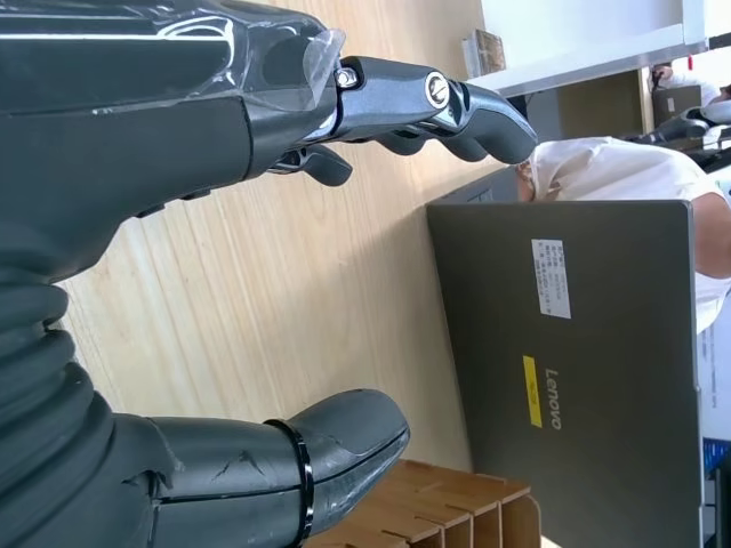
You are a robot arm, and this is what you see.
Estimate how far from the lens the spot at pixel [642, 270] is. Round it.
32 centimetres.
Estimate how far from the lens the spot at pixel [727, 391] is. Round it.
465 centimetres.
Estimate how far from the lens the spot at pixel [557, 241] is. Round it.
37 centimetres.
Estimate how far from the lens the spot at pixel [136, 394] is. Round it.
25 centimetres.
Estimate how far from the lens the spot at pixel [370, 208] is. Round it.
43 centimetres.
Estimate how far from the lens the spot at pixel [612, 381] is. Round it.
37 centimetres.
